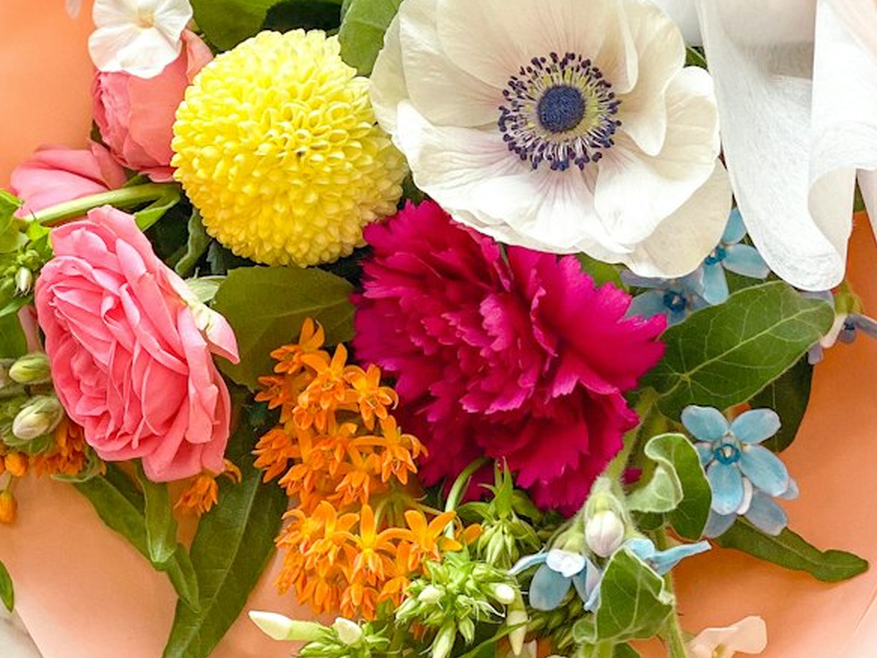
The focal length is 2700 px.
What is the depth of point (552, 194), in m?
0.556
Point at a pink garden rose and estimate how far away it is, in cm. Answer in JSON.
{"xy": [134, 350], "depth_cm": 54.3}
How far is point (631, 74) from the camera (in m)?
0.557
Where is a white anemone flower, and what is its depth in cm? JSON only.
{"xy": [555, 113], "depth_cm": 56.0}
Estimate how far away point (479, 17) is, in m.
0.558
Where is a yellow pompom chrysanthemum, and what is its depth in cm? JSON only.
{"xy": [285, 151], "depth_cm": 55.4}
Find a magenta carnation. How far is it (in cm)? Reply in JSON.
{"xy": [503, 354], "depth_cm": 55.5}
